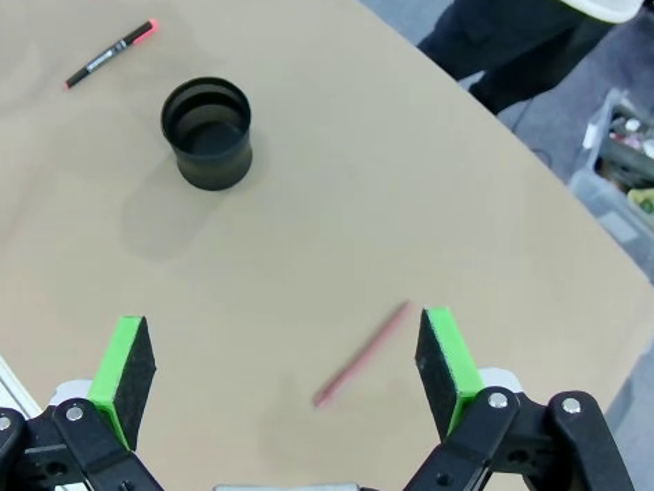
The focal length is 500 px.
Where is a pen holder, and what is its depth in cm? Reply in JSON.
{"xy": [208, 115], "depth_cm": 51.5}
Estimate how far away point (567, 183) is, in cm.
153.9
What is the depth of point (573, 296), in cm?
50.2
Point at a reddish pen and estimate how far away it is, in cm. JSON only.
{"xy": [148, 28], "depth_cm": 58.4}
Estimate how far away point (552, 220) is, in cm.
53.0
